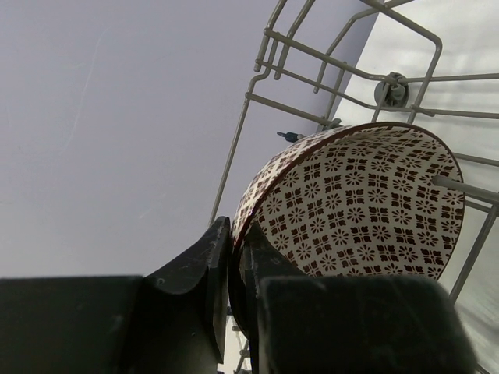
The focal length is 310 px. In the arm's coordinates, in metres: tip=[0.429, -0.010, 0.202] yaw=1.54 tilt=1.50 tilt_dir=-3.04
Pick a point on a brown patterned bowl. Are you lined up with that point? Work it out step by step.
Brown patterned bowl: pixel (366, 202)
Going straight down, the gripper lands at: (375, 251)
Offset right in the picture ≈ 0.013 m (measured in the arm's xy plane; from this camera angle, the point appears left of the landing spot)
Offset up in the picture ≈ 0.024 m
Picture right, in the arm's axes = (cos(yaw), sin(yaw)) = (cos(1.54), sin(1.54)) = (0.031, 1.000)
Picture up, in the arm's axes = (-sin(yaw), cos(yaw)) = (-1.000, 0.031)
Move = offset right · picture right + offset up · picture up = 0.013 · (0.031, 1.000) + 0.024 · (-1.000, 0.031) = (-0.024, 0.014) m
Target = tip + move = (0.429, -0.010) + (-0.024, 0.014) = (0.405, 0.004) m
Length of the move = √((-0.024)² + 0.014²) = 0.028 m
Lined up (within 0.02 m)? 0.028 ≥ 0.02, so no
